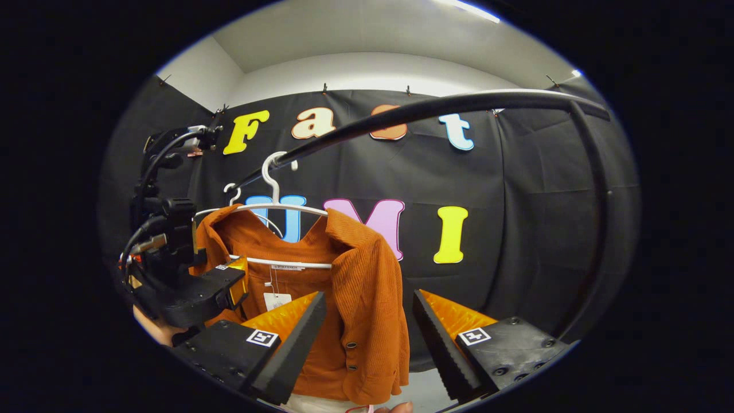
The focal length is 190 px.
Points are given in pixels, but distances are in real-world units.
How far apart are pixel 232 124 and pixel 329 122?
0.644 meters

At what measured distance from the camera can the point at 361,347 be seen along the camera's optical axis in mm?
253

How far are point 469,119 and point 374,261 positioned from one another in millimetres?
1153

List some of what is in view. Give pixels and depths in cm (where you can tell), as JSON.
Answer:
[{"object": "white tag", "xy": [277, 300], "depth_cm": 25.0}, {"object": "black post", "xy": [601, 225]}, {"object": "rail", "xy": [436, 106], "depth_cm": 11.2}]

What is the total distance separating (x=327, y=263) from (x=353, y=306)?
86 mm

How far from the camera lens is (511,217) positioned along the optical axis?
784 mm

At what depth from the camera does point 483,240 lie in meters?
0.803

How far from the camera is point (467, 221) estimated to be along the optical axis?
2.654 ft

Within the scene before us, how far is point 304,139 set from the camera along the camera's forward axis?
81.9 cm

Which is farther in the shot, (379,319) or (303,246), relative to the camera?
(303,246)

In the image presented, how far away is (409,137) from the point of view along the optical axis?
842mm

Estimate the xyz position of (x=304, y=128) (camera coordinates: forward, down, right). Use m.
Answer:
(0.827, -0.494, -0.334)

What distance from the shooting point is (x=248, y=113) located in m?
0.789

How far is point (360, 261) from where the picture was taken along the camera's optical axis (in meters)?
0.239

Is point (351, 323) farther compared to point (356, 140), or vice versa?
point (356, 140)

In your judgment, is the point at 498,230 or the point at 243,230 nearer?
the point at 243,230

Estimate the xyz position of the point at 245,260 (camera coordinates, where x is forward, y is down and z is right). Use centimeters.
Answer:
(21.7, 8.3, -18.3)

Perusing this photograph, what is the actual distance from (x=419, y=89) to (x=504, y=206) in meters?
1.056
